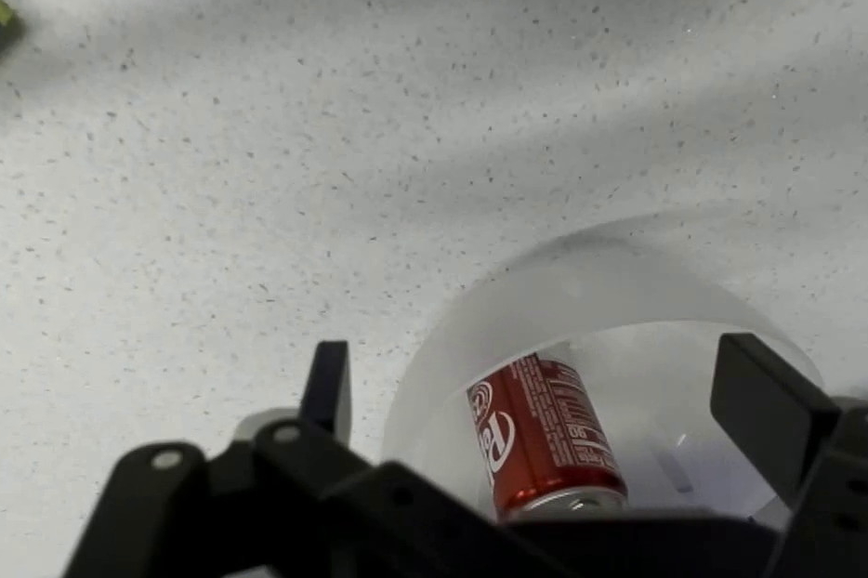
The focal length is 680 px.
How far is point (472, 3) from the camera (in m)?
0.25
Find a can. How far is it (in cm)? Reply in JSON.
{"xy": [553, 473], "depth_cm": 27.9}
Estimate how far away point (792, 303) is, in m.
0.38
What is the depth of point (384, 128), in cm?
27.5
